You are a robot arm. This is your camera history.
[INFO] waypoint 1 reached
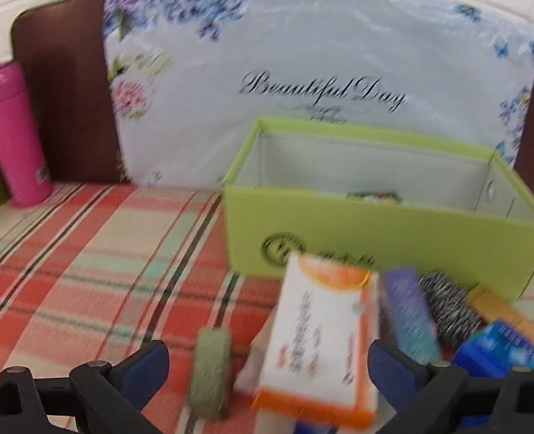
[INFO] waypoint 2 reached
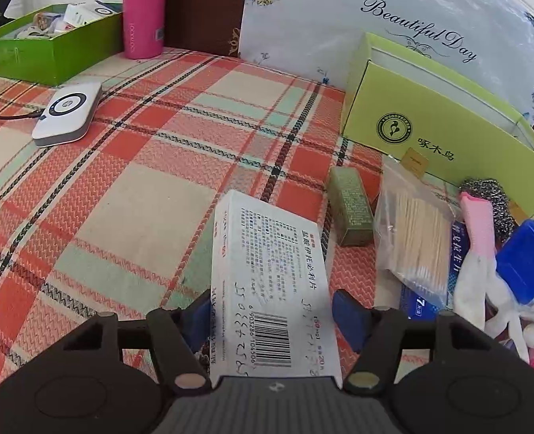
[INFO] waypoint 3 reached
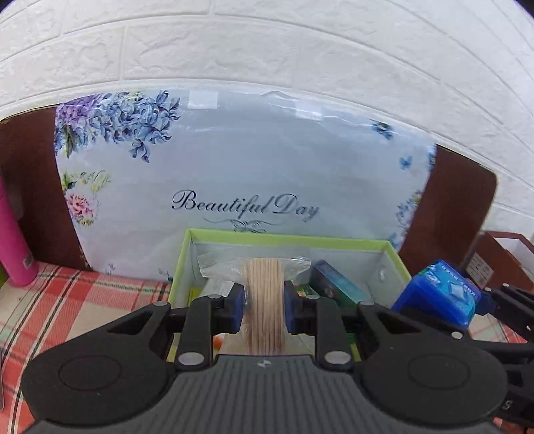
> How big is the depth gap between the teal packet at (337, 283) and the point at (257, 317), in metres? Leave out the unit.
0.168
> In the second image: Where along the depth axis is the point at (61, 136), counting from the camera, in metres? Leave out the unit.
0.210
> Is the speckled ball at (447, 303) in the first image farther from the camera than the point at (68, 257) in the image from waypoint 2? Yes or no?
Yes.
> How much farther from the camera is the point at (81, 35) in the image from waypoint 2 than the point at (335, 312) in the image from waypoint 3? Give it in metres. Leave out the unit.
0.189
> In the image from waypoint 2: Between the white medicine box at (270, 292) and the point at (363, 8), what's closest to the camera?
white medicine box at (270, 292)
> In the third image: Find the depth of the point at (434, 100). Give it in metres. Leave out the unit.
0.245
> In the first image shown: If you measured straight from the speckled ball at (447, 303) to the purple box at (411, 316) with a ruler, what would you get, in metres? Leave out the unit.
0.075
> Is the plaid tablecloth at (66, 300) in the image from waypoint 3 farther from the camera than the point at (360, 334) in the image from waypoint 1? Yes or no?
Yes.
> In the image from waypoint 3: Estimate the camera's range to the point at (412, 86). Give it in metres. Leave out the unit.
0.236
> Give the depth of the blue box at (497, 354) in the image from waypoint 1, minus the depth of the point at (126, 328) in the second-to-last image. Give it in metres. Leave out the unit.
0.090
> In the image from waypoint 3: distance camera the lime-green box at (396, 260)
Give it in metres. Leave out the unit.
0.302
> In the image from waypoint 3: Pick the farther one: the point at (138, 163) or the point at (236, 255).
point at (236, 255)
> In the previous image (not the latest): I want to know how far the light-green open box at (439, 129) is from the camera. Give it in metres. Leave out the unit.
0.244
